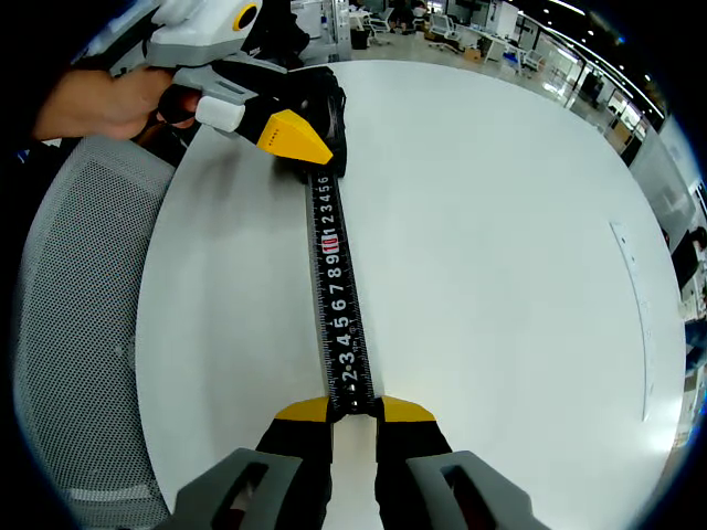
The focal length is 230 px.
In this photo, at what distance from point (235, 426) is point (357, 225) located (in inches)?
6.50

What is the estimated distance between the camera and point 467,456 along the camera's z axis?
50 millimetres

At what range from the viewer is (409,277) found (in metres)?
0.15

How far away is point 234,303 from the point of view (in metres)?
0.15

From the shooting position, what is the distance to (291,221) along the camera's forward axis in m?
0.17

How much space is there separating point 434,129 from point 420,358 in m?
0.23

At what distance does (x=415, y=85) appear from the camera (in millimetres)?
244

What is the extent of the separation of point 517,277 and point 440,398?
106mm

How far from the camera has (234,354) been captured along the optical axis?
13.6cm

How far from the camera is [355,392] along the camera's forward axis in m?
0.10

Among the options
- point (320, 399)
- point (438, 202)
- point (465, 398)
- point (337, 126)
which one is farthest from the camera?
point (438, 202)

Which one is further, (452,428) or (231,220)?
(231,220)

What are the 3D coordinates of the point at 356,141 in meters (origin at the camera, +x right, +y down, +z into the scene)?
(0.001, -0.135, 0.196)

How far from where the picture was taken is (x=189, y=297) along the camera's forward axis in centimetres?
15.0

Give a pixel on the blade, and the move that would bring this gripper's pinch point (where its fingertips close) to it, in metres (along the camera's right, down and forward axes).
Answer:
[335,298], offset (-0.015, -0.053, -0.002)

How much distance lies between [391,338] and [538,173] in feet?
0.83

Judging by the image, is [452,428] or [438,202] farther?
[438,202]

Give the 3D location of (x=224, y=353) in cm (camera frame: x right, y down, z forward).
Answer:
(-8.9, 4.9, 13.6)
